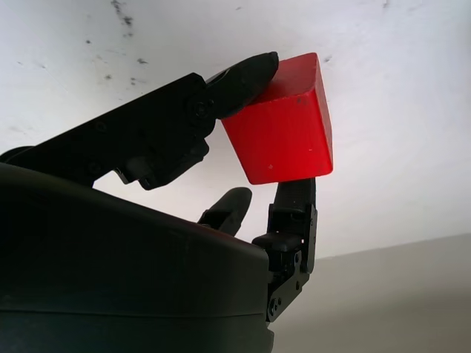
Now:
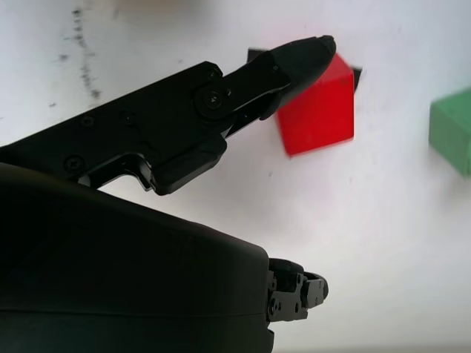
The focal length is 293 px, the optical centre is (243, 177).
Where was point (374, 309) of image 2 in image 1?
[406, 207]
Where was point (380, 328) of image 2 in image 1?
[412, 225]
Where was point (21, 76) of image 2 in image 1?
[53, 14]
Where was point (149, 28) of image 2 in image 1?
out of view
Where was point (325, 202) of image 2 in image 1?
[360, 104]
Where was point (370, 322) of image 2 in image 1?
[402, 220]
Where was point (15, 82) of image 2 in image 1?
[49, 22]
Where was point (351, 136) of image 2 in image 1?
moved
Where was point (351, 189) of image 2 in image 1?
[386, 85]
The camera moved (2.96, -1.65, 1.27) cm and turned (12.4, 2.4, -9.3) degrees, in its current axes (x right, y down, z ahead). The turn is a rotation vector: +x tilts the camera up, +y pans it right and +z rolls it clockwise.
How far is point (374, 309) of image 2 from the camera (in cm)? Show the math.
In image 1: (406, 207)
Lens distortion: small
Without the rotation = (406, 207) rotated by (-12.4, -2.4, 9.3) degrees = (387, 298)
Parallax in x = 387 - 374 = 13 px
Pixels from centre = 387 - 243 = 144 px
Depth = (focal length * move right - pixels from centre * move ahead) / parallax = (293 * 2.96 - 144 * 1.27) / 13 = (867.28 - 182.88) / 13 = 684.4 / 13 = 52.6 cm
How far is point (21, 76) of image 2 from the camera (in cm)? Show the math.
In image 1: (53, 14)
Lens distortion: small
Without the rotation = (53, 14) rotated by (-12.4, -2.4, 9.3) degrees = (77, 60)
Parallax in x = 77 - 21 = 56 px
Pixels from centre = 77 - 243 = -166 px
Depth = (focal length * move right - pixels from centre * move ahead) / parallax = (293 * 2.96 - (-166) * 1.27) / 56 = (867.28 - (-210.82)) / 56 = 1078.1 / 56 = 19.3 cm
